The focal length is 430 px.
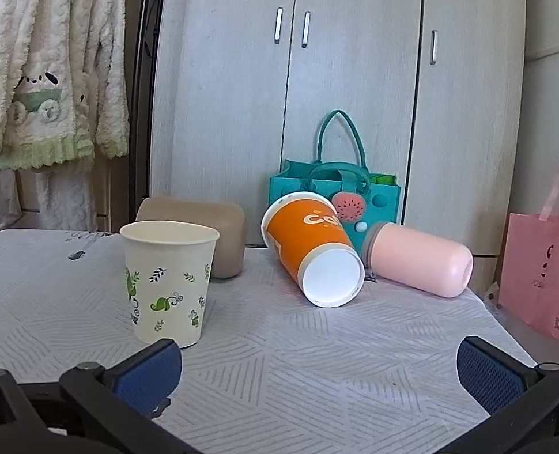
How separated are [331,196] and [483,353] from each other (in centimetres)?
84.6

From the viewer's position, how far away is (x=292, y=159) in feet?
3.70

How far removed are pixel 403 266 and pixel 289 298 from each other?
0.13 m

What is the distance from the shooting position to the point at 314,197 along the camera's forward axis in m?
0.48

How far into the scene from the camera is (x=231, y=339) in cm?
31.1

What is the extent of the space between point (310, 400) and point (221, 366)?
6.6 centimetres

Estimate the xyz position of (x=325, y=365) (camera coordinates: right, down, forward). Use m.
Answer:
(0.031, 0.097, 0.288)

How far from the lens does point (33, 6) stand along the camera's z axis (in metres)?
0.66

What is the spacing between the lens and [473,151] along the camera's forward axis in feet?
3.74

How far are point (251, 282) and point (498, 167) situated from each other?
3.350 ft

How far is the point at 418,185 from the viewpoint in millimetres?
1156

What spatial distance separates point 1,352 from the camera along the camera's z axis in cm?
25.1

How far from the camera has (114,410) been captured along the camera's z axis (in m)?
0.07

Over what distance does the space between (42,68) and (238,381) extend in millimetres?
788

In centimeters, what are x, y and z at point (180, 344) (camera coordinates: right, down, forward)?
(-7.2, 8.2, 29.2)

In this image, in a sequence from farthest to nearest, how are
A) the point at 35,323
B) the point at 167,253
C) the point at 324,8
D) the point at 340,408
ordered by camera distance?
the point at 324,8 → the point at 35,323 → the point at 167,253 → the point at 340,408

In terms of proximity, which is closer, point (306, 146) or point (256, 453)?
point (256, 453)

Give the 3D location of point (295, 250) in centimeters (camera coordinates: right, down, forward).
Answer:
(1.5, 2.2, 40.2)

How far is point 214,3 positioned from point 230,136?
368 mm

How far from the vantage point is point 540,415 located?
61mm

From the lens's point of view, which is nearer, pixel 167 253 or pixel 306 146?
pixel 167 253

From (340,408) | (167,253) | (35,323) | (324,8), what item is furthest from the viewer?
(324,8)

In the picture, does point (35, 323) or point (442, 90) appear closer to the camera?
point (35, 323)
